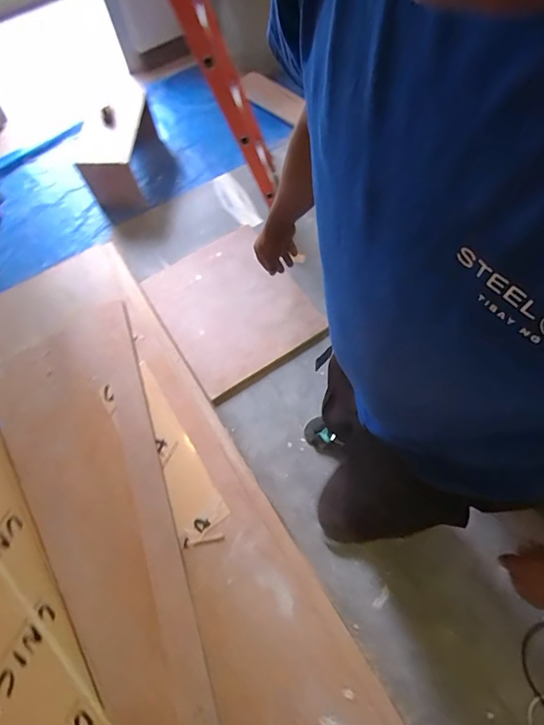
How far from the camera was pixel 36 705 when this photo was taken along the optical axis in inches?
43.57

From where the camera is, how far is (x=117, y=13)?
1.791 meters

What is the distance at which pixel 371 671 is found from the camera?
110.8 centimetres

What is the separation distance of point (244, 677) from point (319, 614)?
0.259 metres

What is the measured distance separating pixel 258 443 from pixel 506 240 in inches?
49.92

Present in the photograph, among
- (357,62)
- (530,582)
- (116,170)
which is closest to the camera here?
(357,62)

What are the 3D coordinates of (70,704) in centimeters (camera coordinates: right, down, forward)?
(-55.4, 94.1, 109.9)

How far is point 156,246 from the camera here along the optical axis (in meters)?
1.692

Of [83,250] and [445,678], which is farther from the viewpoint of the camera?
[83,250]

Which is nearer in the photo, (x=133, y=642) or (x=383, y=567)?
(x=133, y=642)

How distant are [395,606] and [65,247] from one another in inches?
72.10

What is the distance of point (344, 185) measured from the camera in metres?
0.270

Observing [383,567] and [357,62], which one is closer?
[357,62]

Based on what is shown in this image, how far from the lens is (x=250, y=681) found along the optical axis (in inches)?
42.31

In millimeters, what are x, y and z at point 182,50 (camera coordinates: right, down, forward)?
(-461, -1600, 2026)

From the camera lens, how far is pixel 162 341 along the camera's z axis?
59.19 inches

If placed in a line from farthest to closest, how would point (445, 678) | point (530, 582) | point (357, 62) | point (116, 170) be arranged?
1. point (116, 170)
2. point (445, 678)
3. point (530, 582)
4. point (357, 62)

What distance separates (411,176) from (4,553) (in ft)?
5.093

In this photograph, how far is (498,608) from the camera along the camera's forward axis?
3.939ft

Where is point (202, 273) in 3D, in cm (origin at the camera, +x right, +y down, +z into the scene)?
(-29.2, -37.3, 166.1)

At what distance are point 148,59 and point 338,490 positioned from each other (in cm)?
228.3

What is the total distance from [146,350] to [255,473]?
595 millimetres

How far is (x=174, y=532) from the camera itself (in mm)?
1249
